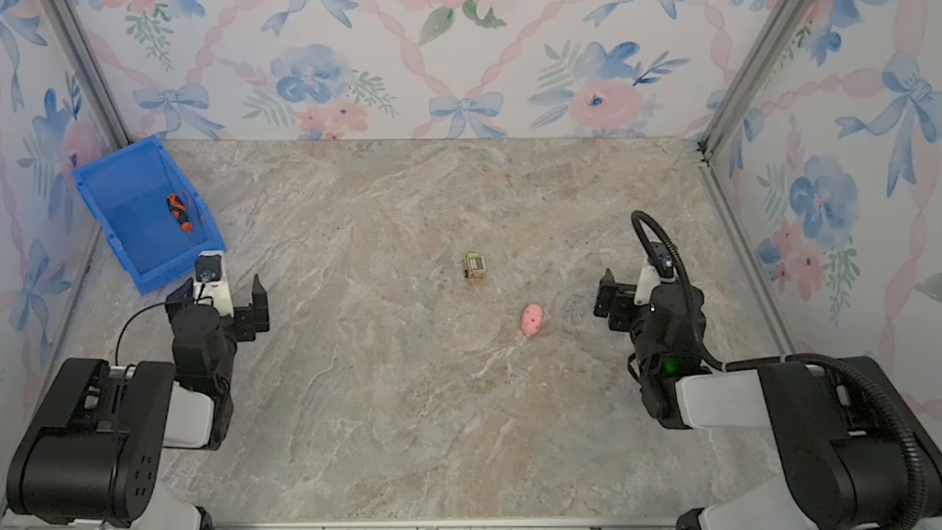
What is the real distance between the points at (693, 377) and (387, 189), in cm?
62.4
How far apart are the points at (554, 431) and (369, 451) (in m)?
0.26
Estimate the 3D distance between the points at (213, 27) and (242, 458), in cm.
69.9
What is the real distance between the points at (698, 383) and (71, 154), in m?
1.03
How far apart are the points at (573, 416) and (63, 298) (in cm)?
85.7
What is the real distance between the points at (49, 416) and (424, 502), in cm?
51.2
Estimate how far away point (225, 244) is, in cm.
105.8
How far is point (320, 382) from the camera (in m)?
0.92
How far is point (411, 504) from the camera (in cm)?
81.3
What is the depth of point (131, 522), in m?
0.46
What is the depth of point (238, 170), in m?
1.18
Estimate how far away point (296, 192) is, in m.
1.16
